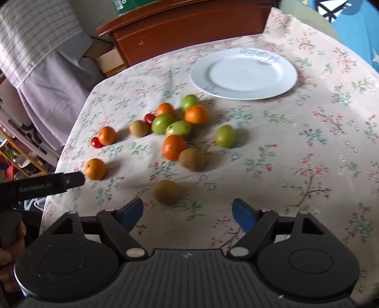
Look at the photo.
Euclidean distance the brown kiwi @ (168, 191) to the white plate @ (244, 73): 260 mm
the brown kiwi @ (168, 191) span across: 30 mm
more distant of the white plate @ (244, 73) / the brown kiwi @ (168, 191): The white plate
